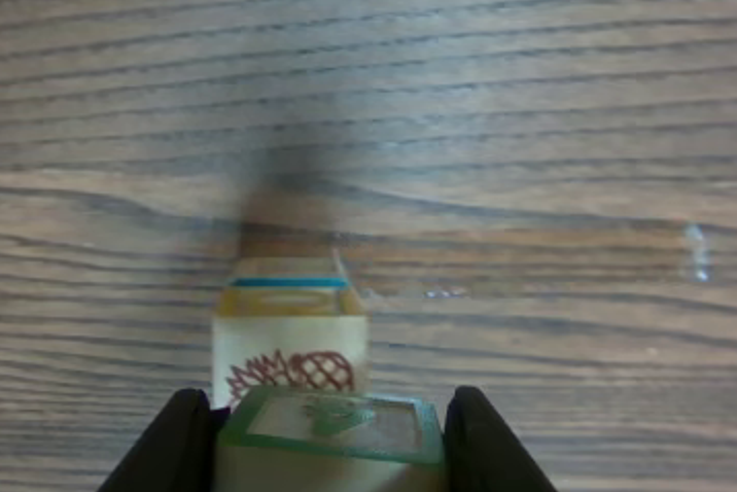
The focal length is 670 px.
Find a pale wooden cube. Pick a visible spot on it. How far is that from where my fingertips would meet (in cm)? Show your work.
Where the fingertips would meet: at (302, 430), depth ≈ 9.5 cm
Pale wooden cube: at (332, 480), depth ≈ 7.9 cm
Forward = object depth − fingertip depth = 7.9 − 9.5 = -1.6 cm
Right of the fingertips ≈ 0.4 cm
Down from the fingertips ≈ 0.0 cm
Straight-line distance = √(forward² + right² + down²) = √((-1.6)² + 0.4² + 0.0²) = 1.6 cm
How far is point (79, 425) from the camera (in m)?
0.19
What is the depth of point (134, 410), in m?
0.19
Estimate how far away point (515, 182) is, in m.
0.19
